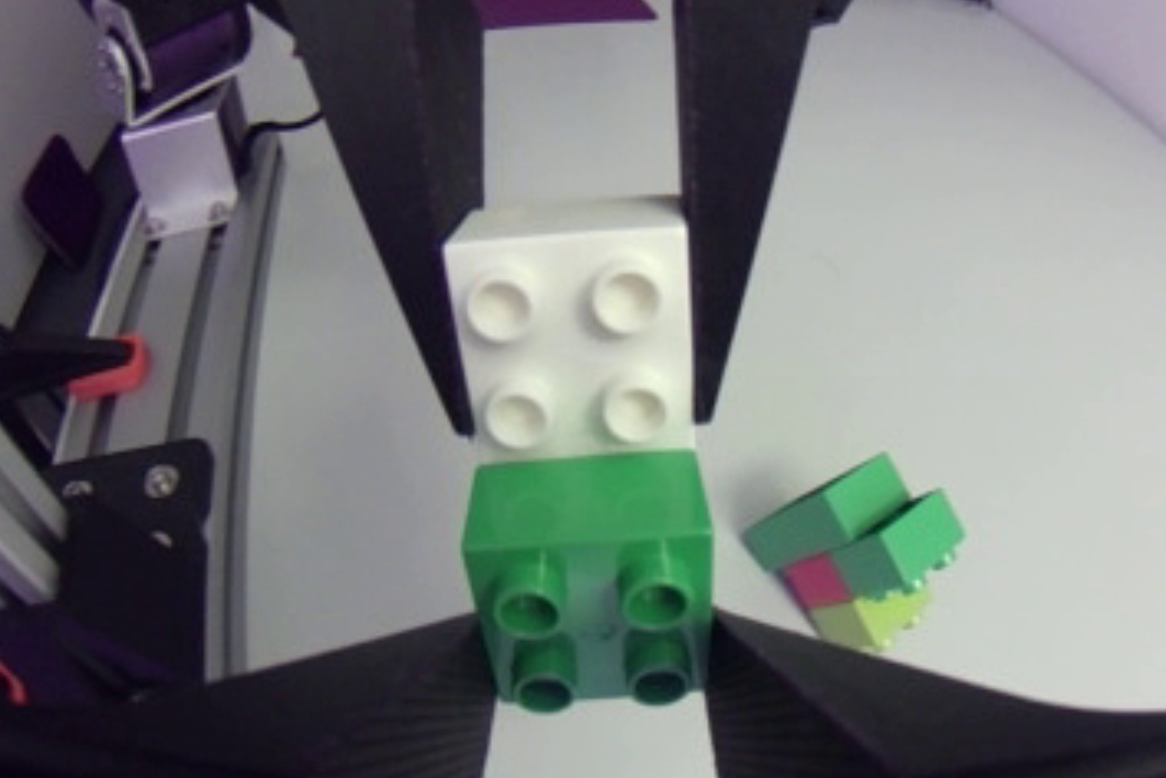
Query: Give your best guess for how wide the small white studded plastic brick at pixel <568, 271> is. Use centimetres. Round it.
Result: around 3 cm
